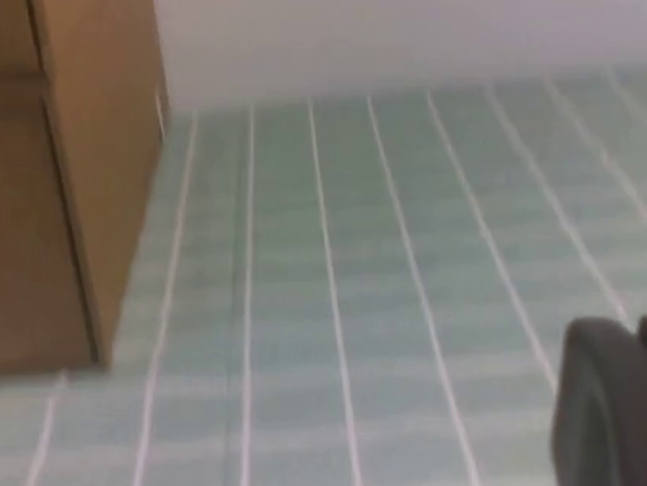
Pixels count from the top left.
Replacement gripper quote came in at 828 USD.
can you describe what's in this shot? A blurry view of a pale green surface with white lines, with a brown box-like object at the left, a plain pale wall behind and a dark gripper part at the lower right.
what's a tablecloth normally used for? It's used to cover and protect a table.
I'd like to know how much farther the spot at pixel (266, 30) is than the spot at pixel (132, 255) from where the camera is. About 0.171 meters
From the camera, how far is the spot at pixel (85, 414)? About 0.452 meters
depth from camera for the checked tablecloth located at (403, 291) About 0.525 meters
How far is the checked tablecloth located at (403, 291) located from the point located at (77, 55)? About 0.215 meters
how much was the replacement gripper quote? 828 USD
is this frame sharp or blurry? It's blurry, with soft edges throughout.
